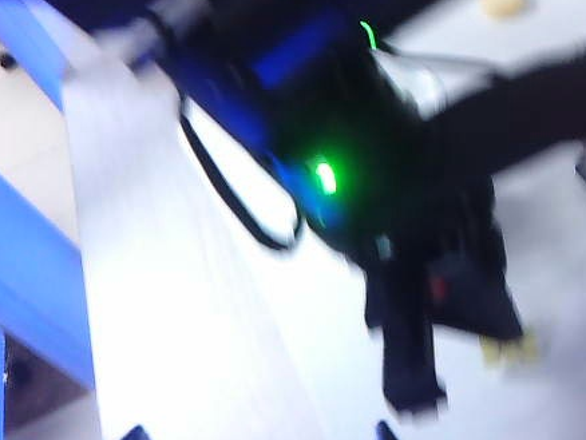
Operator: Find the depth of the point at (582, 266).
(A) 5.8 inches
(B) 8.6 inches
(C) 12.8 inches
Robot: (C) 12.8 inches
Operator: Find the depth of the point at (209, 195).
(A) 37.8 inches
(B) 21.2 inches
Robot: (B) 21.2 inches
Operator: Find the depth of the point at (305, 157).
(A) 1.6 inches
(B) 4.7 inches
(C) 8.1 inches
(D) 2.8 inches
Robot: (C) 8.1 inches
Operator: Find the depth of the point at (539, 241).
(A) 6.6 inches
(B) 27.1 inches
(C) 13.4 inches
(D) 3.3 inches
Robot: (C) 13.4 inches
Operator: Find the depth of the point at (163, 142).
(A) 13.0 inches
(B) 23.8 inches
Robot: (B) 23.8 inches
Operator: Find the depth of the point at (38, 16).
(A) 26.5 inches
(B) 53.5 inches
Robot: (A) 26.5 inches
